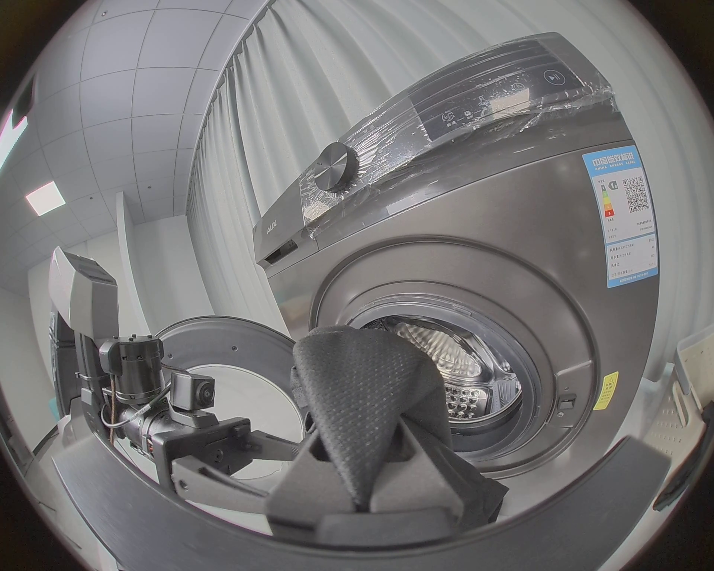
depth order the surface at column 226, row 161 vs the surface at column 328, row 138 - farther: surface at column 226, row 161
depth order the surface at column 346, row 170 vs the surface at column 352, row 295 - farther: surface at column 352, row 295
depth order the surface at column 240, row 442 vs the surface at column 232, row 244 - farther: surface at column 232, row 244
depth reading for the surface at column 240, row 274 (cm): 157.2
